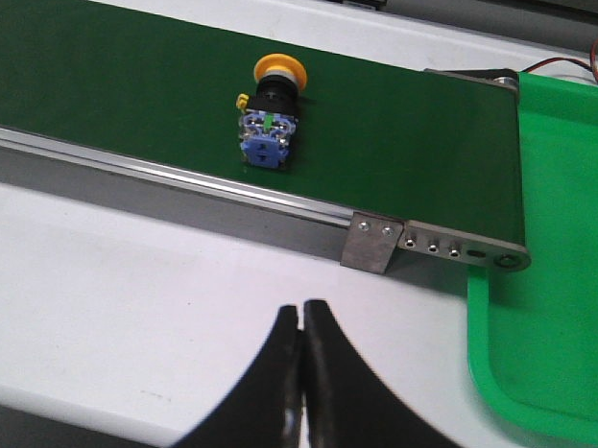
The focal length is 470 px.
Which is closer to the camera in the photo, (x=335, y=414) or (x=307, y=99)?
(x=335, y=414)

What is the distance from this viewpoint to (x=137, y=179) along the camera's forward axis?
32.6 cm

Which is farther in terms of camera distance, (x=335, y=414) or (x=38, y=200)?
(x=38, y=200)

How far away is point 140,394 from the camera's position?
300 millimetres

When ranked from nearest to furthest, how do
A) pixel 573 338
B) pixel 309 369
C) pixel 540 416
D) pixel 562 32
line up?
pixel 309 369 < pixel 540 416 < pixel 573 338 < pixel 562 32

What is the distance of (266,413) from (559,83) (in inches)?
18.99

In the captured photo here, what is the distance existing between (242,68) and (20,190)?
0.652ft

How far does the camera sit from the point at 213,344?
1.052 ft

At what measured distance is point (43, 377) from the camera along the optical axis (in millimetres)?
301

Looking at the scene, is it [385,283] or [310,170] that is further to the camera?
[385,283]

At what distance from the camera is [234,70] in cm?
36.5

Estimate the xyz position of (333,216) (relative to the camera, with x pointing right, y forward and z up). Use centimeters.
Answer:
(2.3, 31.2, 0.5)

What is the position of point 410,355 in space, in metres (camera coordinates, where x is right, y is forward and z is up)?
(0.076, 0.327, -0.090)

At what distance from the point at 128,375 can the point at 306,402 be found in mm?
247

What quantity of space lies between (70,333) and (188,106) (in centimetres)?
17.4

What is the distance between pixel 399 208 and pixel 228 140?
0.411 feet

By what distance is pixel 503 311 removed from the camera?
0.347 m

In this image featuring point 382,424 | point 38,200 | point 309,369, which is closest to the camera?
point 382,424

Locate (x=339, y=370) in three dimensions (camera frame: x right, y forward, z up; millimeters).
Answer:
(7, 81, -25)

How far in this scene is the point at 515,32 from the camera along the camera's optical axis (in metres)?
0.539

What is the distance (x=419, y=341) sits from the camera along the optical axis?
333mm

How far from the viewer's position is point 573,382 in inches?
12.70

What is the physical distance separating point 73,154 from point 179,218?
8.6 cm
